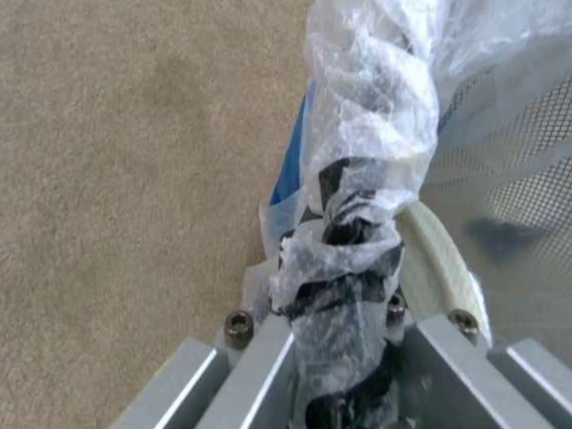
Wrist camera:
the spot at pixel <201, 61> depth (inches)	16
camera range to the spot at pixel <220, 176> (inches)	15
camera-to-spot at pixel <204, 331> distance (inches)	13
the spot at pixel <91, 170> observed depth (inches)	14
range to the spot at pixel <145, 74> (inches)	15
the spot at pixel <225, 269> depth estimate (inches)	14
